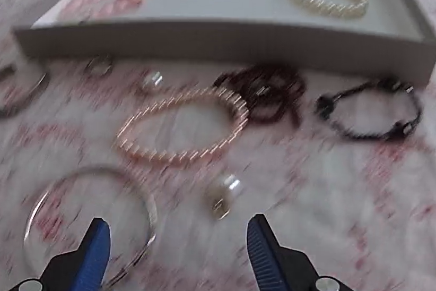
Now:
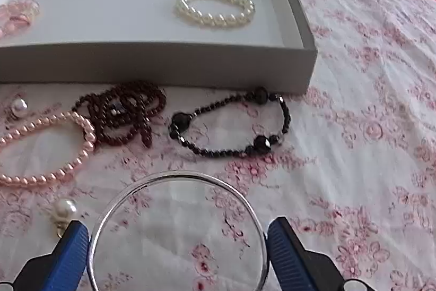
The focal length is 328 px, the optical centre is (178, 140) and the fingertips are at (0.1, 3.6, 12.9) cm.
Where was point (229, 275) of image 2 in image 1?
[384, 253]
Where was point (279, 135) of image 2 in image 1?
[414, 123]
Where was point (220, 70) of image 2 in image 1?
[349, 57]
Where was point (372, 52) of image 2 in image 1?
out of view
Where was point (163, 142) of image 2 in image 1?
[309, 123]
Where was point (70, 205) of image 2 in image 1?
[228, 183]
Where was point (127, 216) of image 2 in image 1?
[285, 194]
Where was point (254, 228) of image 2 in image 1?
[400, 209]
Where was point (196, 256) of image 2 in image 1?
[353, 235]
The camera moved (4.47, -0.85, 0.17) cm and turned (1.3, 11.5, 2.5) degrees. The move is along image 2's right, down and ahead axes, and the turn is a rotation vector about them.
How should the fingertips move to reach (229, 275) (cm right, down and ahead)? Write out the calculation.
Match in image 1: (384, 253)
Lens distortion: too large to triangulate
Estimated depth ≈ 12.8 cm
Right of the camera ≈ 2.1 cm
Down from the camera ≈ 5.6 cm
From the fingertips = (right, down, depth) - fingertips = (2.1, 5.6, 12.8) - (0.1, 3.6, 12.9) = (2.0, 2.0, -0.1) cm
Between the fingers? no
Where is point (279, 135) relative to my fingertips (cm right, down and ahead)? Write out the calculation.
Match in image 1: (414, 123)
Lens distortion: too large to triangulate
Estimated depth ≈ 17.0 cm
Right of the camera ≈ 5.4 cm
Down from the camera ≈ -0.3 cm
From the fingertips = (right, down, depth) - fingertips = (5.4, -0.3, 17.0) - (0.1, 3.6, 12.9) = (5.3, -3.9, 4.1) cm
Between the fingers? no
